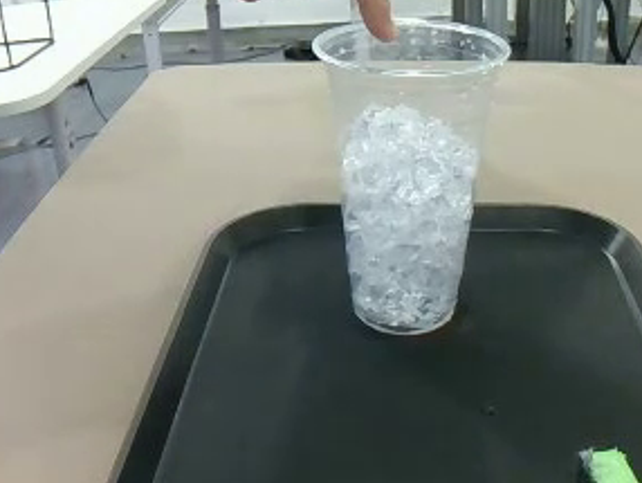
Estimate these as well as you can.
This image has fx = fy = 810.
1. Are the camera and the spot at (544, 396) separated by more than 90 cm? (Y/N)
N
2. depth of the spot at (569, 23) relative to the spot at (613, 304), how much more
[centimeters] Just the number.
212.0
3. Estimate the distance between the camera and the spot at (191, 196). [centimeters] Just the number.
58.7
4. Tell me the distance from the camera to the spot at (131, 135). [centimeters] Just the number.
69.8
5. Straight-line distance, the spot at (544, 396) to the spot at (569, 23)? [centimeters] Just the number.
243.1
